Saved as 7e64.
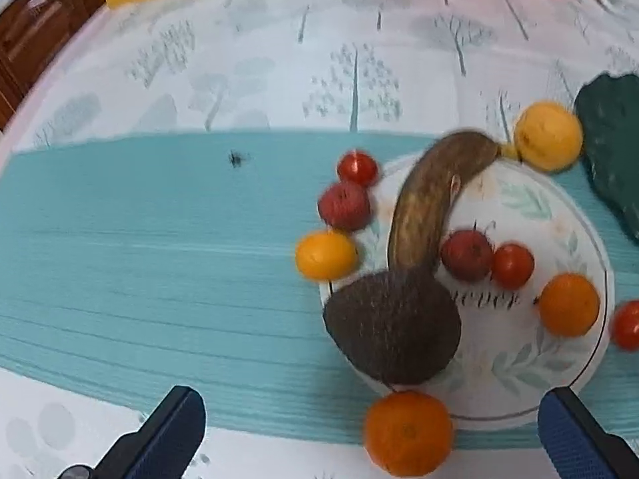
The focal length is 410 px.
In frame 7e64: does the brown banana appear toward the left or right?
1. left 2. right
2.
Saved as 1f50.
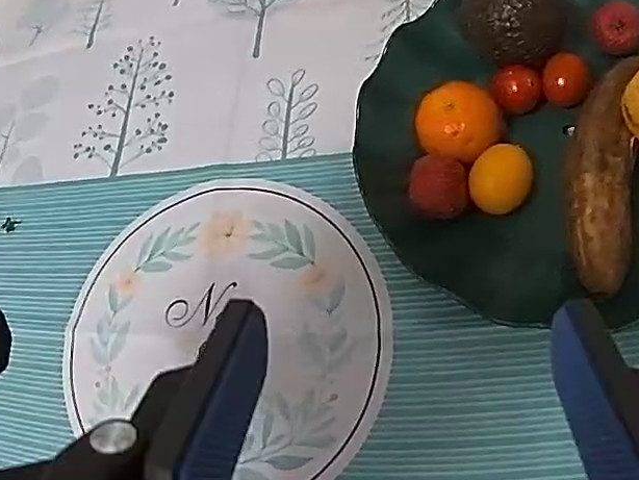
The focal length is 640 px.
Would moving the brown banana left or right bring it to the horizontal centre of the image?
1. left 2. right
1.
